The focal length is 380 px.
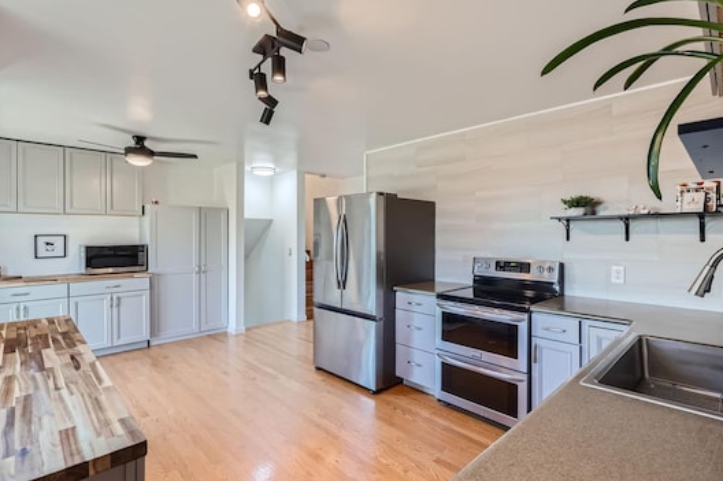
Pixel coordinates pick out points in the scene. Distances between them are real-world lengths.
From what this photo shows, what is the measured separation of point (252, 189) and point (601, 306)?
509 centimetres

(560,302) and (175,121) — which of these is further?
(175,121)

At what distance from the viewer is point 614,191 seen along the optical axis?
8.45 feet

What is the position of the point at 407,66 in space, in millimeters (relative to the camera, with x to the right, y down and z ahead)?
(268, -1006, 2154)

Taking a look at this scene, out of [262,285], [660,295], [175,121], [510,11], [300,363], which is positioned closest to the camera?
[510,11]

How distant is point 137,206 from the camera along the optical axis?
4781 mm

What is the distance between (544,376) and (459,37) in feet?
6.76

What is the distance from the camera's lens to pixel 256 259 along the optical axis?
6345 mm

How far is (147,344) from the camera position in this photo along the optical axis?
4.69 meters

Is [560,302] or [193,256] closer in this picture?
[560,302]

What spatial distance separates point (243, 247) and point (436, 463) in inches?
152

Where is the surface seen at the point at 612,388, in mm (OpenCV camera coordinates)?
(683, 400, 1020)

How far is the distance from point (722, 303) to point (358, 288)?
2.48m

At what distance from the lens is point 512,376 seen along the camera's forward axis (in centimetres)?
253

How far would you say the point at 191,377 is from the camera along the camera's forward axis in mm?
3729

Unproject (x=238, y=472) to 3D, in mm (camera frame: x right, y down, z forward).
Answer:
(-703, 1334, 2283)

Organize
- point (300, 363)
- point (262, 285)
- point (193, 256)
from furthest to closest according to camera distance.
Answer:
1. point (262, 285)
2. point (193, 256)
3. point (300, 363)

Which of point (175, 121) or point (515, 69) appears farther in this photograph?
point (175, 121)

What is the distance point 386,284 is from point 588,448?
2.60 meters

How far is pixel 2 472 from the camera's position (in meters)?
0.90

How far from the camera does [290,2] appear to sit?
1.57 metres

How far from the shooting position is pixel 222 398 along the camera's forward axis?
3275 millimetres

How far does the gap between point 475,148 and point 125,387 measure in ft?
12.4
